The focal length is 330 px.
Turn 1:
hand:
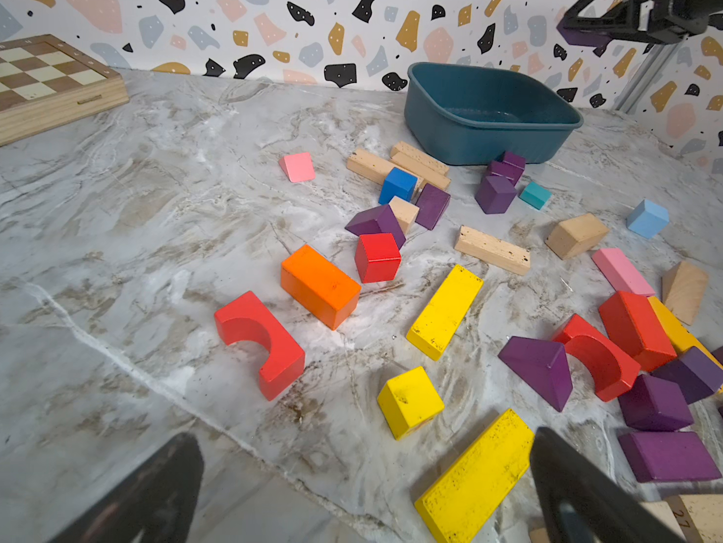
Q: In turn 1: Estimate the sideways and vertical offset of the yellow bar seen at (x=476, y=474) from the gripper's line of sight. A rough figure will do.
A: 6 cm right and 11 cm down.
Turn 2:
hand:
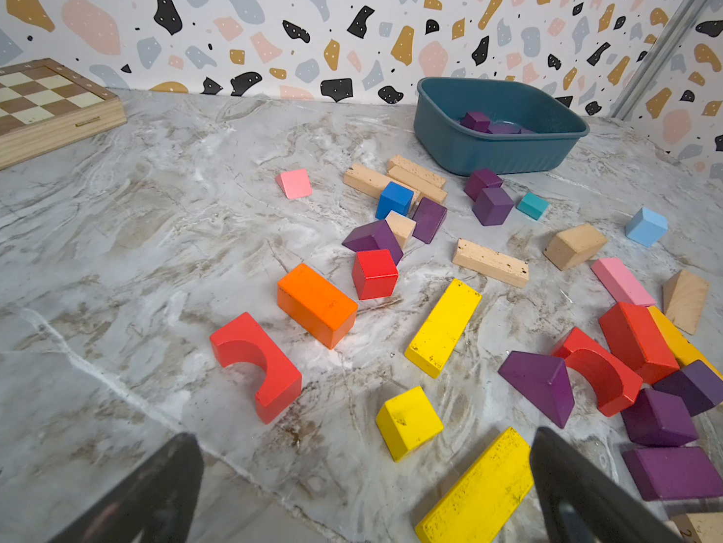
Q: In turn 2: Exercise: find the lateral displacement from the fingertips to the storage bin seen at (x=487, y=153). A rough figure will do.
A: That's 16 cm right.
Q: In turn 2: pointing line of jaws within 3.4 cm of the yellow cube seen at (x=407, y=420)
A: no
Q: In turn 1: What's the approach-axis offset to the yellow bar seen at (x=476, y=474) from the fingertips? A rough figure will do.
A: Close to 6 cm.
